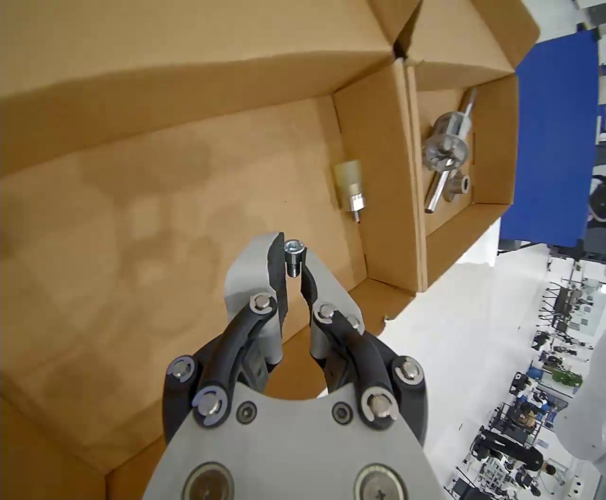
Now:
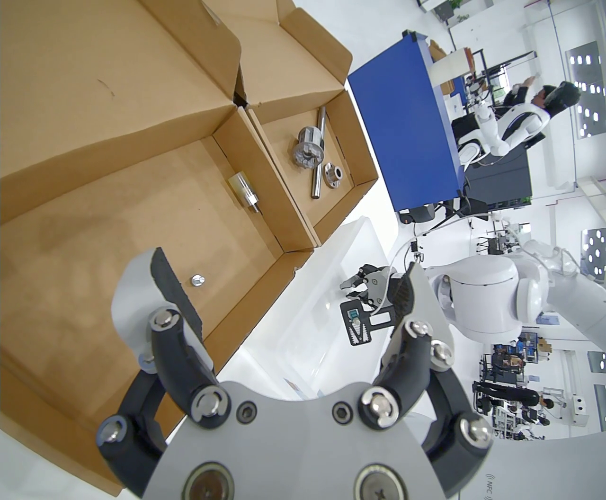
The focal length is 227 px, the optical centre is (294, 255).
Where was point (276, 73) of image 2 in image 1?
[446, 23]
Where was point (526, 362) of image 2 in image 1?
[542, 427]
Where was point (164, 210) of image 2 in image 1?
[242, 195]
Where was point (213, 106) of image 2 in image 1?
[366, 48]
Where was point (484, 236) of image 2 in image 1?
[557, 282]
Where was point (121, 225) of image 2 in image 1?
[179, 207]
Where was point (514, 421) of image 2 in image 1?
[504, 476]
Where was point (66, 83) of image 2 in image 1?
out of view
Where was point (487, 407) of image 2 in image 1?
[483, 454]
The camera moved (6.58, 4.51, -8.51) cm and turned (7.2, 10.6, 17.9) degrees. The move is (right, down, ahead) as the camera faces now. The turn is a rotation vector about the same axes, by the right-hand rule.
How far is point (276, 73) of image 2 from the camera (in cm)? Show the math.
In image 1: (446, 23)
Lens distortion: too large to triangulate
Depth by eye: about 34.5 cm
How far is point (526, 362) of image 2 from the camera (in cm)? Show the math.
In image 1: (542, 427)
Lens distortion: too large to triangulate
Depth by eye: about 498.3 cm
